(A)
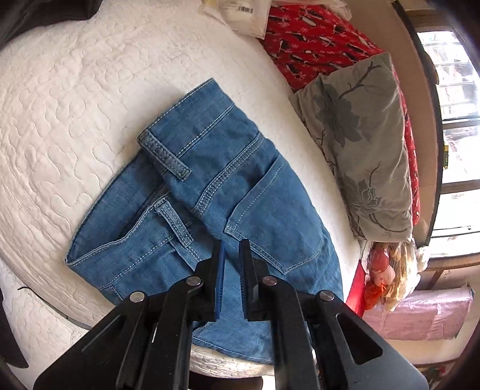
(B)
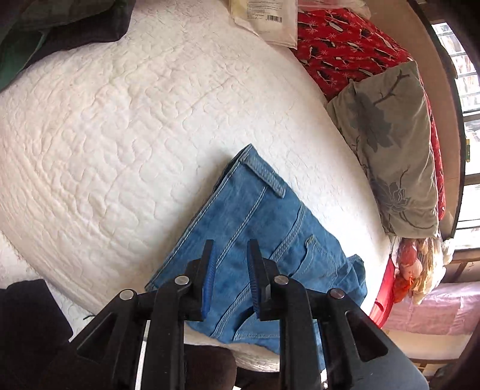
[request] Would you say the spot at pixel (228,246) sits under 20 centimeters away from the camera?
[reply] Yes.
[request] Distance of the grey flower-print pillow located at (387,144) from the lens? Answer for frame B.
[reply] 32.0 centimeters.
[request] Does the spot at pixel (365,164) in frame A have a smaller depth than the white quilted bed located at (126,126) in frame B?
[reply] No.
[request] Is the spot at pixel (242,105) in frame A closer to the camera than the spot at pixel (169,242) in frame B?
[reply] No.
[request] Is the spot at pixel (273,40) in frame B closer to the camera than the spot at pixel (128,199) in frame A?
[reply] No.
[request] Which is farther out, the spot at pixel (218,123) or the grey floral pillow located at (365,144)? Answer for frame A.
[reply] The grey floral pillow located at (365,144).
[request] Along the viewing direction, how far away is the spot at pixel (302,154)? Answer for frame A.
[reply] 36.1 centimeters.
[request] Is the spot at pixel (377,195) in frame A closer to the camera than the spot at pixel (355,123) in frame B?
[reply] No.
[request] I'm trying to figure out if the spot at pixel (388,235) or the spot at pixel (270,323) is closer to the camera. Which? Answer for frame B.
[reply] The spot at pixel (270,323).
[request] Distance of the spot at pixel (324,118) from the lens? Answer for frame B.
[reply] 34.4 centimeters.
